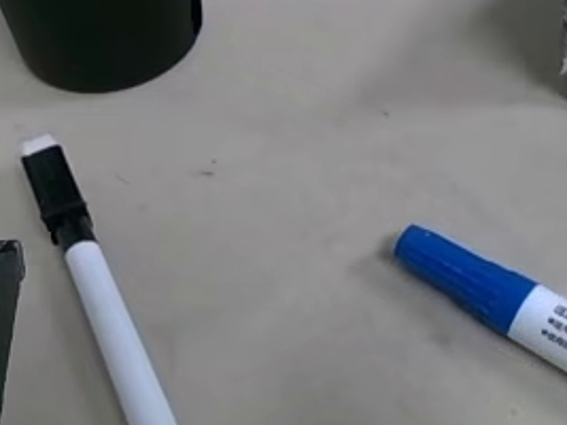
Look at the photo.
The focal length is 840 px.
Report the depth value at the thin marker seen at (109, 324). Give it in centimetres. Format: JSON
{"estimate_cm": 16.6}
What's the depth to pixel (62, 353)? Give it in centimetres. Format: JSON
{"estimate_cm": 17.0}
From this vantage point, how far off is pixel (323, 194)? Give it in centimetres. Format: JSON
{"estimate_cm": 19.4}
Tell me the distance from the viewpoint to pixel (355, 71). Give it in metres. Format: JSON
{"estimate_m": 0.220}
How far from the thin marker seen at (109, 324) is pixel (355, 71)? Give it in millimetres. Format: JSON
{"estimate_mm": 96}
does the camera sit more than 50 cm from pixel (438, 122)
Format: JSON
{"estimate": false}
